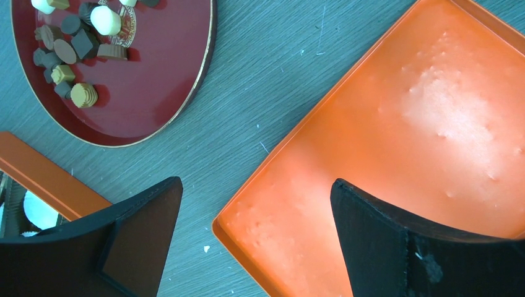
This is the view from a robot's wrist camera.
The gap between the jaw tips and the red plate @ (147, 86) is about 242 mm.
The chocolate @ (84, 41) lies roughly 313 mm from the fingertips.
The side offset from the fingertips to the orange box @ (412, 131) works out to 142 mm right.
